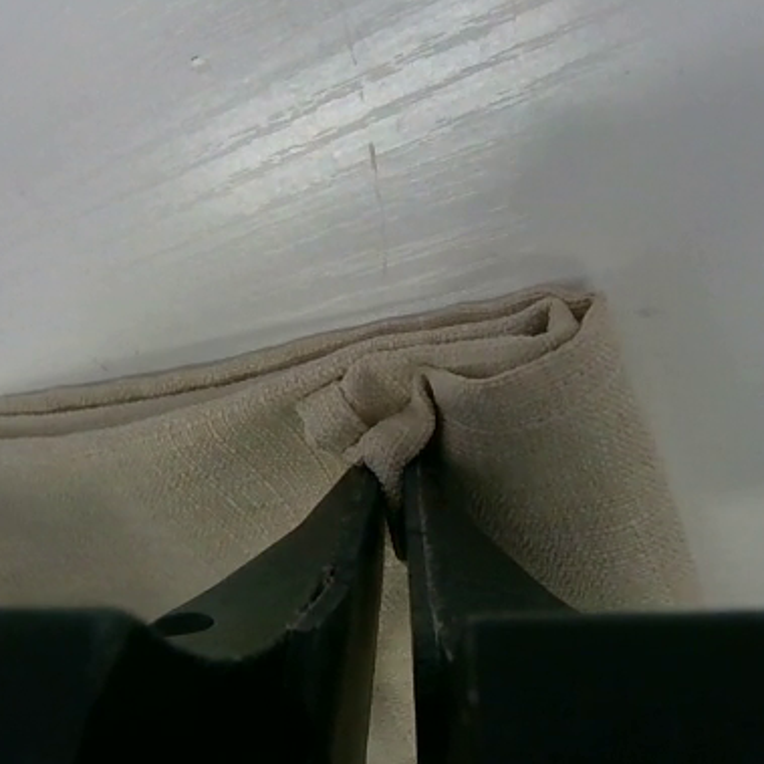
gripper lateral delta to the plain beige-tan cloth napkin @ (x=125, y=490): Left: 6 cm.
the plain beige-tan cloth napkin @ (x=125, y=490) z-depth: 17 cm.
